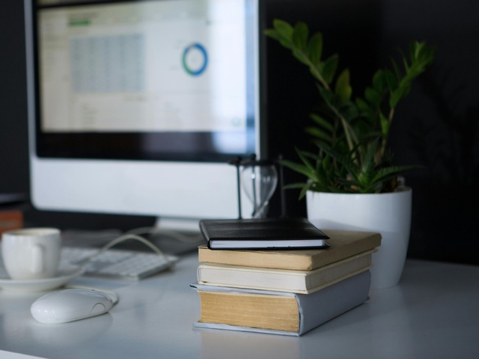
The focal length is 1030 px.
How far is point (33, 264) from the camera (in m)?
1.443
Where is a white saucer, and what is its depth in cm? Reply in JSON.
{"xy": [33, 283], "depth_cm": 141.9}
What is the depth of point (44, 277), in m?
1.457
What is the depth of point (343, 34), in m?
1.747
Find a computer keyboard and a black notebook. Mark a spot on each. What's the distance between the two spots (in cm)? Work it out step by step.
Computer keyboard: pixel (68, 255), depth ~ 164.3 cm
Black notebook: pixel (263, 234), depth ~ 124.3 cm
Offset across the image ~ 28.9 cm
Depth offset = 164.3 - 124.3 = 40.0 cm
Distance = sqrt(offset across the image**2 + depth offset**2) = sqrt(28.9**2 + 40.0**2) = 49.3 cm
